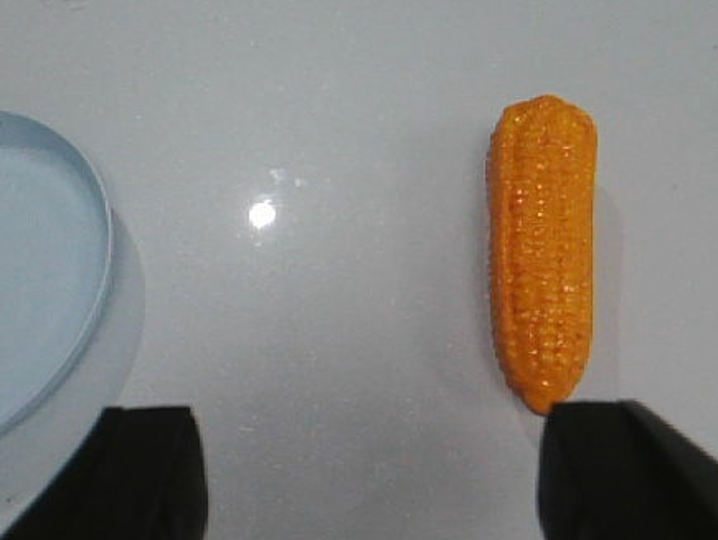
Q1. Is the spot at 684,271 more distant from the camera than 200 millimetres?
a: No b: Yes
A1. b

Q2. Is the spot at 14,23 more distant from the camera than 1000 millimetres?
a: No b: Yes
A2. a

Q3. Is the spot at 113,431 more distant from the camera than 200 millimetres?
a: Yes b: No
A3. b

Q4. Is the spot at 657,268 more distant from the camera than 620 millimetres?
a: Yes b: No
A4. b

